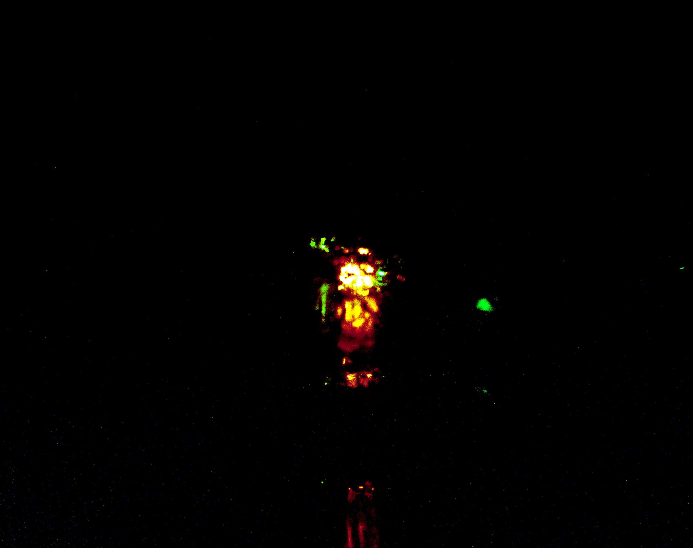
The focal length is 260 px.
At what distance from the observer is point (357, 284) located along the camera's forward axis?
17637mm

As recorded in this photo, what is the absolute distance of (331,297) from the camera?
16265mm

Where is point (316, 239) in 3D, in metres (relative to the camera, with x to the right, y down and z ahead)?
(-6.06, -5.61, 44.86)

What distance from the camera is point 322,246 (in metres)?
49.5

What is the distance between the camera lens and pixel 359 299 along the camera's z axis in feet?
58.1

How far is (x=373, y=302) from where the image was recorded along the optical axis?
13.5 m

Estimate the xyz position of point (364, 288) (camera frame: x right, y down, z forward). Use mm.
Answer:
(901, 1048, 17631)

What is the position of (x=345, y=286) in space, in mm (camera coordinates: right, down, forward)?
(-428, 923, 17573)

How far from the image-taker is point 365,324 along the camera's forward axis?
7.62m

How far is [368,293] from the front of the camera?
17.7 m

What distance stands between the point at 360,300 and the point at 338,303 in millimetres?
4868

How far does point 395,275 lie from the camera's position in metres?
46.3

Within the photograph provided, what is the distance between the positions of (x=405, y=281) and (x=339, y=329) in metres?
22.2

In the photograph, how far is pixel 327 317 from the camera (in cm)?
894

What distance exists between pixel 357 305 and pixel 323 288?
32296 mm

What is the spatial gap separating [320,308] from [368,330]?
4339 millimetres
